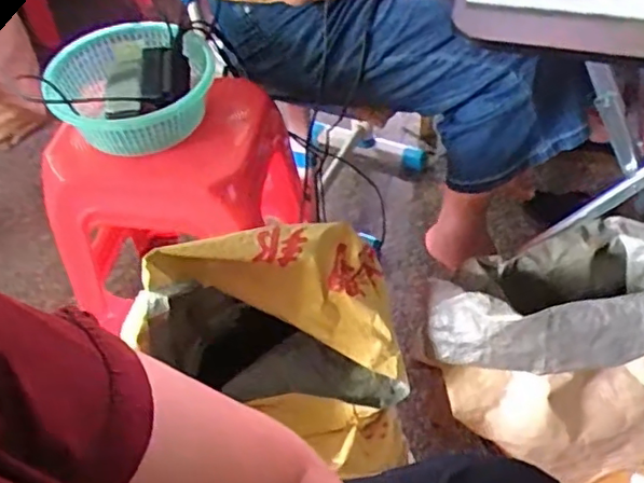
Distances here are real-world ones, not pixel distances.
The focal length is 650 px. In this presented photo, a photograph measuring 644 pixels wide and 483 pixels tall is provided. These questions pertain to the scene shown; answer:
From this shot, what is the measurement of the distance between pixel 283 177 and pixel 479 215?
1.250 feet

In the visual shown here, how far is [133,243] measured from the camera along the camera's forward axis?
1.50 m

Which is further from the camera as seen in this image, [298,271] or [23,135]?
[23,135]

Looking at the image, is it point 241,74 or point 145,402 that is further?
point 241,74

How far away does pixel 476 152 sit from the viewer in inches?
42.49

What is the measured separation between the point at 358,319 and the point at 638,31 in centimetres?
51.5

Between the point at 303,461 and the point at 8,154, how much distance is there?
163.7 cm

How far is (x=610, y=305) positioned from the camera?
2.823 ft

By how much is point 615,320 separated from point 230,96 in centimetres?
70.8

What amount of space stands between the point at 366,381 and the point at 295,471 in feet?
2.00

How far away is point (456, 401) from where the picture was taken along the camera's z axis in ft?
3.26

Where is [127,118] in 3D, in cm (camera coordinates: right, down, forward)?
(-27.2, -17.3, 90.6)

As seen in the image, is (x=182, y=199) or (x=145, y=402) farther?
(x=182, y=199)

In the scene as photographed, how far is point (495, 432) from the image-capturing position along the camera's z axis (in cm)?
97.8

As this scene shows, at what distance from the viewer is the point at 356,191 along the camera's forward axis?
1.55 meters

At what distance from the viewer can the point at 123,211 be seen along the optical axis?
0.99m

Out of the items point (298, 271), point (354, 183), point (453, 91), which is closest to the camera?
point (298, 271)

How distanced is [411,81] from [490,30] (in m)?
0.27

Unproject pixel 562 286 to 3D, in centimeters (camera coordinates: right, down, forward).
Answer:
(38.1, 7.1, 102.2)

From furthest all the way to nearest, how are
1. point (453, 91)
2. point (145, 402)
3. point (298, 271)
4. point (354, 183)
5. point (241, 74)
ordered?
point (354, 183) > point (241, 74) > point (453, 91) > point (298, 271) > point (145, 402)

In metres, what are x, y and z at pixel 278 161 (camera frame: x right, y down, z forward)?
(-0.081, -0.151, 1.213)

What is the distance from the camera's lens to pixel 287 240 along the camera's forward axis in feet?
2.94

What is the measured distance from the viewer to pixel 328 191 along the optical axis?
1555mm
